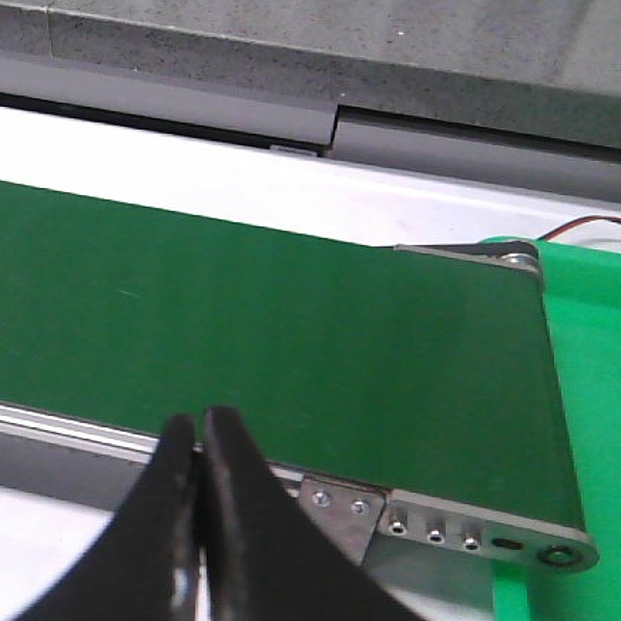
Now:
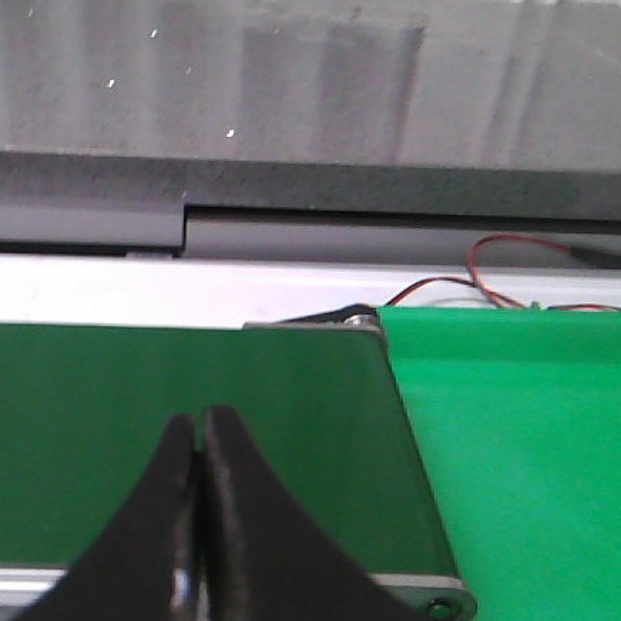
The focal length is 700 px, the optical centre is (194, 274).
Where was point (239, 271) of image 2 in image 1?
[385, 180]
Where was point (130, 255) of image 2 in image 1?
[274, 148]
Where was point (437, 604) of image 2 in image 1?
[558, 550]
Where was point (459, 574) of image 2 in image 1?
[585, 526]
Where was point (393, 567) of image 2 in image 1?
[517, 509]
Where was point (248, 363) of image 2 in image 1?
[394, 285]
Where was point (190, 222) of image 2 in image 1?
[341, 122]
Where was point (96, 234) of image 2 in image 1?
[243, 124]
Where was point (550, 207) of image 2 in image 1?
out of view
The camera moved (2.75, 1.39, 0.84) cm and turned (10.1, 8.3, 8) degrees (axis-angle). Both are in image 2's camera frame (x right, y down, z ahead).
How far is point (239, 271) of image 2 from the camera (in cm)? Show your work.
Same point in image 1: (385, 180)
Lens distortion: small
Without the rotation = (385, 180) rotated by (-10.1, -8.3, -8) degrees = (272, 287)
Shift in x = 272 - 239 = 33 px
Pixels from centre = 272 - 194 = 78 px
Depth = (focal length × move right - pixels from centre × move ahead) / shift = (700 × 2.75 - 78 × 0.84) / 33 = (1925 - 65.52) / 33 = 1859.48 / 33 = 56.3 cm
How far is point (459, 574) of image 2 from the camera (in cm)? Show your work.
Same point in image 1: (585, 526)
Lens distortion: small
Without the rotation = (585, 526) rotated by (-10.1, -8.3, -8) degrees = (523, 599)
Shift in x = 523 - 459 = 64 px
Pixels from centre = 523 - 194 = 329 px
Depth = (focal length × move right - pixels from centre × move ahead) / shift = (700 × 2.75 - 329 × 0.84) / 64 = (1925 - 276.36) / 64 = 1648.64 / 64 = 25.8 cm
